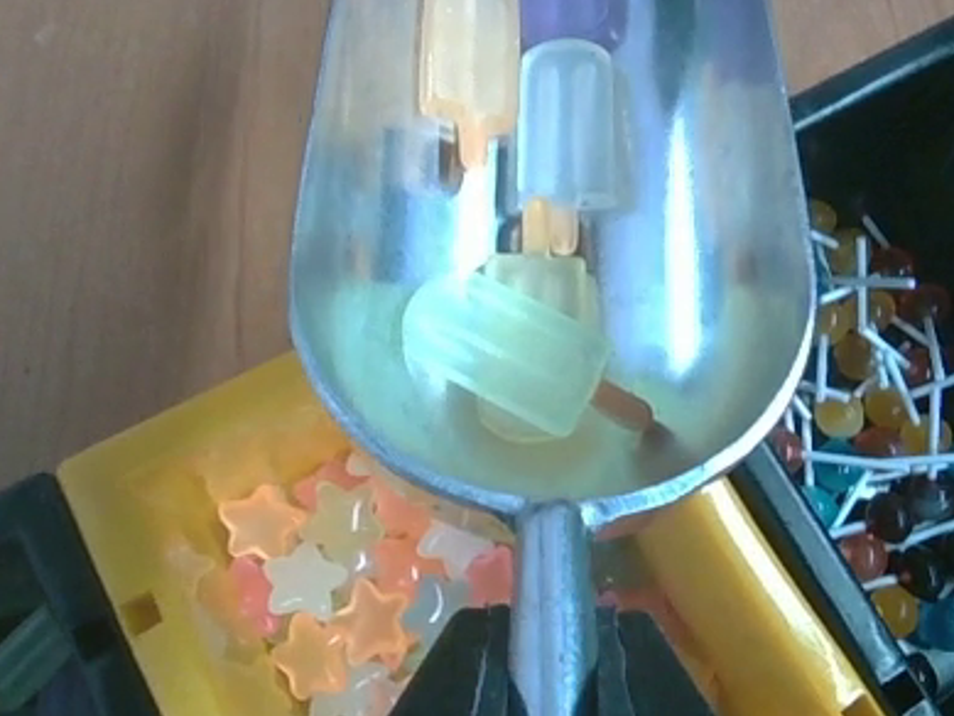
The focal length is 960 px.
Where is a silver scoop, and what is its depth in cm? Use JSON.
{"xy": [553, 258], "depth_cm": 11.3}
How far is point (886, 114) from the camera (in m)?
0.249
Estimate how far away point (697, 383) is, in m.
0.106
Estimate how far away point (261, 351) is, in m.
0.280
